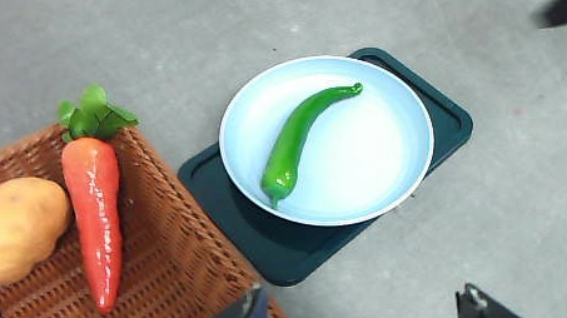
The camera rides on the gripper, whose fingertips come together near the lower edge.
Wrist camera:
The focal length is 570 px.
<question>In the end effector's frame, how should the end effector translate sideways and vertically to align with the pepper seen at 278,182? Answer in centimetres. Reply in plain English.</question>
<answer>To line the gripper up with the pepper seen at 278,182 in its own frame, it should move 7.6 centimetres to the left and 9.6 centimetres down.</answer>
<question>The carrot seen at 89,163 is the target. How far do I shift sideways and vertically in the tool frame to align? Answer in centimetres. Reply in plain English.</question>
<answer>To line the gripper up with the carrot seen at 89,163 in its own frame, it should move 21.8 centimetres to the left and 6.7 centimetres down.</answer>
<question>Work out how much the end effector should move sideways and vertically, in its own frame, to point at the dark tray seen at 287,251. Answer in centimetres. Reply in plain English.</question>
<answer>The sideways and vertical offset from the gripper's axis to the dark tray seen at 287,251 is 6.7 centimetres to the left and 15.0 centimetres down.</answer>
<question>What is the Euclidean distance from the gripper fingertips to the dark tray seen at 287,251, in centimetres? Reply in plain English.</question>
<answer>The dark tray seen at 287,251 sits 36.6 centimetres from the gripper's fingertips.</answer>
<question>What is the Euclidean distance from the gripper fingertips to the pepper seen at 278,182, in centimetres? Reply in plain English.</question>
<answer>The pepper seen at 278,182 sits 37.5 centimetres from the gripper's fingertips.</answer>
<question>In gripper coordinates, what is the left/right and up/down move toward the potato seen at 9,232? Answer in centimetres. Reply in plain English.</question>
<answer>To line the gripper up with the potato seen at 9,232 in its own frame, it should move 26.2 centimetres to the left and 10.5 centimetres down.</answer>
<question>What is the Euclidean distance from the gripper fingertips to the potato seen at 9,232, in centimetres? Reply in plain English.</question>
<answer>The potato seen at 9,232 sits 39.0 centimetres from the gripper's fingertips.</answer>
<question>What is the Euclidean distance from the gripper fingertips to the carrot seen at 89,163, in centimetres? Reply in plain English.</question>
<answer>The carrot seen at 89,163 sits 38.9 centimetres from the gripper's fingertips.</answer>
